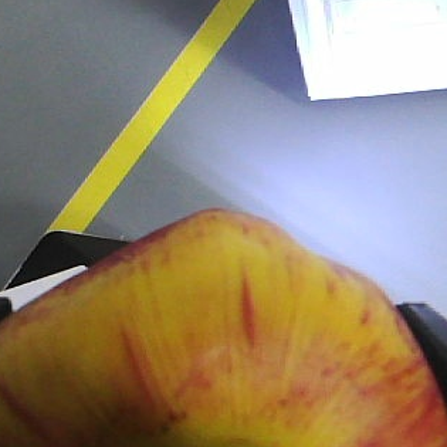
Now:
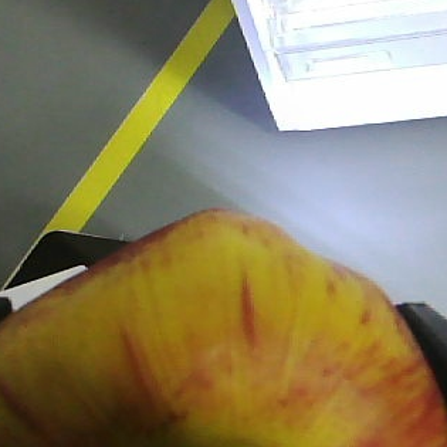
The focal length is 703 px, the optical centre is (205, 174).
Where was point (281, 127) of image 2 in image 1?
[313, 96]
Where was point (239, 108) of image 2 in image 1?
[269, 78]
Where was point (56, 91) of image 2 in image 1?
[83, 62]
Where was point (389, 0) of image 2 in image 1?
out of view
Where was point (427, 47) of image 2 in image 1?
out of view
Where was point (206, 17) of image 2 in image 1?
out of view
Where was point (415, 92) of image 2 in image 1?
out of view
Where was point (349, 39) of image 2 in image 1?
out of view
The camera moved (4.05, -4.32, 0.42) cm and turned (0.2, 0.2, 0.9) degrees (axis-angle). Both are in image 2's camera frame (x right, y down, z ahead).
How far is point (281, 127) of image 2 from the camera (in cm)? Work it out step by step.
Same point in image 1: (313, 96)
Lens distortion: small
With the camera's turn undone = (313, 96) rotated by (-0.2, -0.2, -0.9) degrees = (309, 97)
Parallax in y = 97 - 127 = -30 px
Pixels from centre = 97 - 174 = -77 px
Depth = (focal length * move down - pixels from centre * move ahead) / parallax = (703 * (-4.32) - (-77) * 0.42) / (-30) = (-3036.96 - (-32.34)) / (-30) = -3004.62 / (-30) = 100.2 cm
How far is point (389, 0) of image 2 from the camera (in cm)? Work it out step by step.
Same point in image 1: out of view, so can't triangulate
Depth by eye: about 64.6 cm
